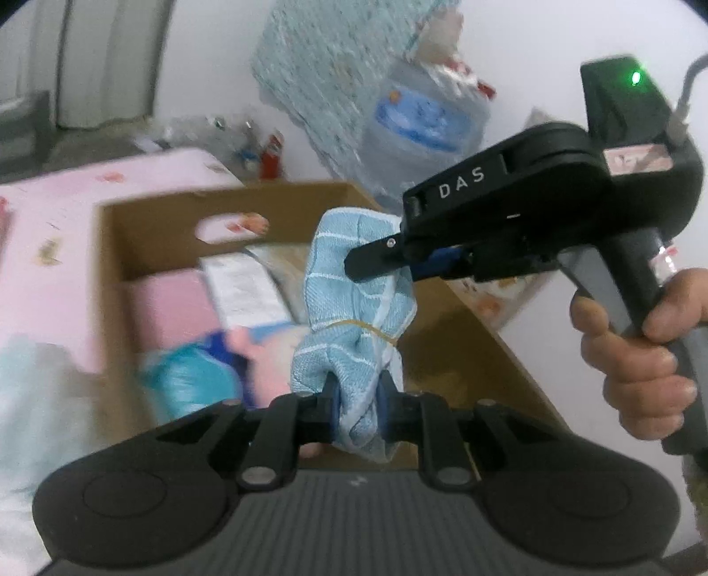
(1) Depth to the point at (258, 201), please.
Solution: 32.7 centimetres, roughly.
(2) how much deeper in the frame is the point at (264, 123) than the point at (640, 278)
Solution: It's 146.7 centimetres farther away.
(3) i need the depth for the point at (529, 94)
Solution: Estimated at 56.7 centimetres.
